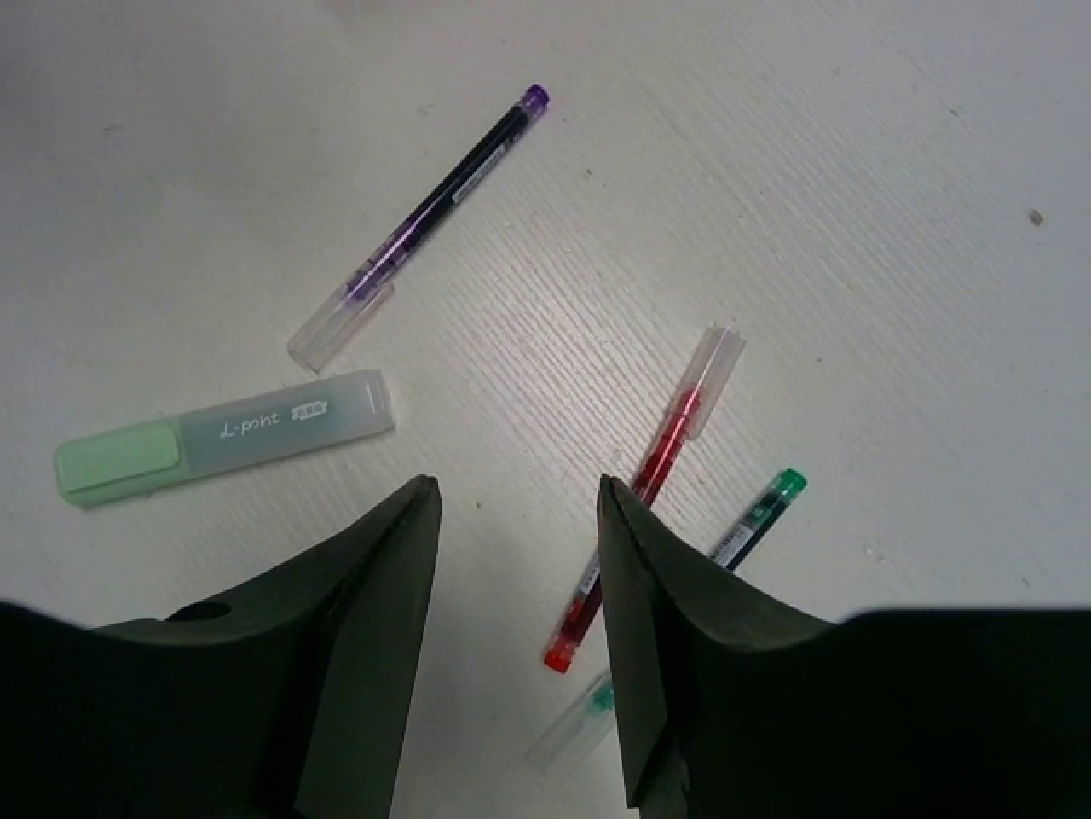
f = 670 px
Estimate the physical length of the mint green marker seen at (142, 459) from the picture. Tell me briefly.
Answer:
Roughly 4.6 inches.
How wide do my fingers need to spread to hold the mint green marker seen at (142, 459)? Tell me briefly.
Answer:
Something like 0.9 inches.
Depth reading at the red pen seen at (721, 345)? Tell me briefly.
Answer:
About 10.2 inches from the camera.
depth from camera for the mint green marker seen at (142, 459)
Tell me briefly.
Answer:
9.1 inches, roughly.
